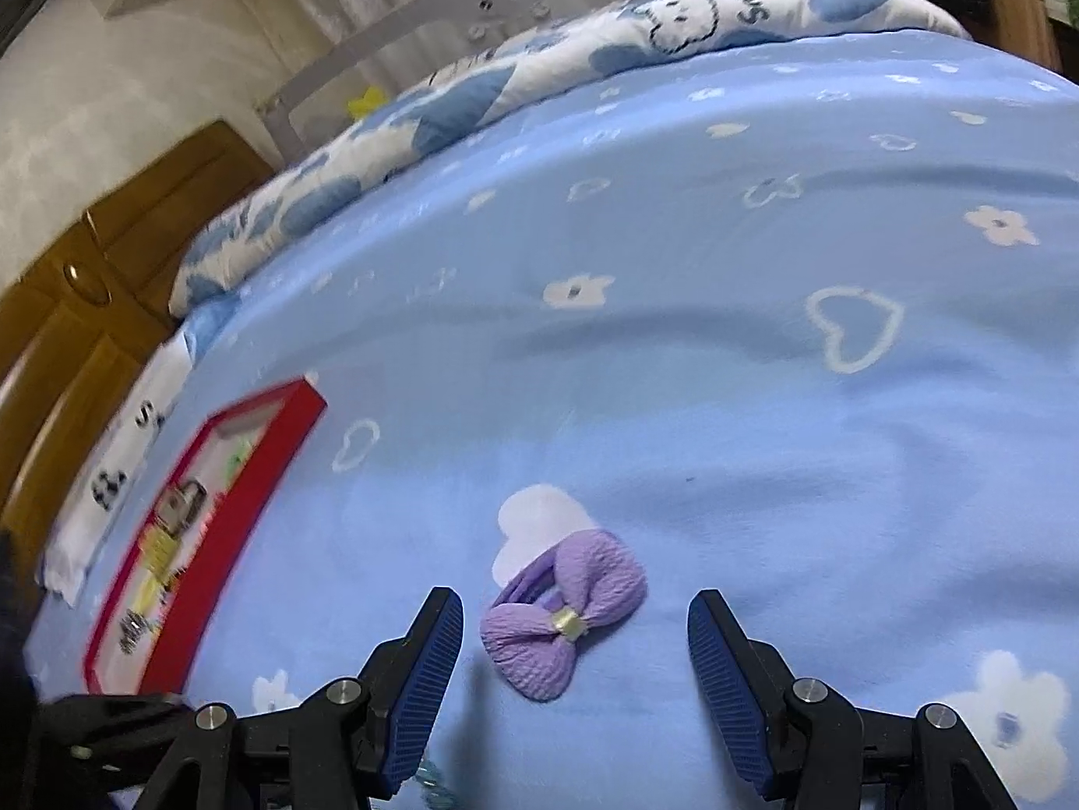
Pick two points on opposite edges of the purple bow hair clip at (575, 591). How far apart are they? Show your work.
Physical size ≈ 4.8 cm
Endpoints: (503, 673), (621, 541)
Size in the image = √((621 - 503)² + (673 - 541)²) = 177 px
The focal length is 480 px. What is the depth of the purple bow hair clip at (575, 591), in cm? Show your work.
Distance = focal length × physical size / size in the image = 480 × 4.8 / 177 = 13.0 cm
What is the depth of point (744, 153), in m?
0.27
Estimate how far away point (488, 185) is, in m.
0.43
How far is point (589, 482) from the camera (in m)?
0.16
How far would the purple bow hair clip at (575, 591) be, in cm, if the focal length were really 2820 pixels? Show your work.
Distance = focal length × physical size / size in the image = 2820 × 4.8 / 177 = 76.5 cm
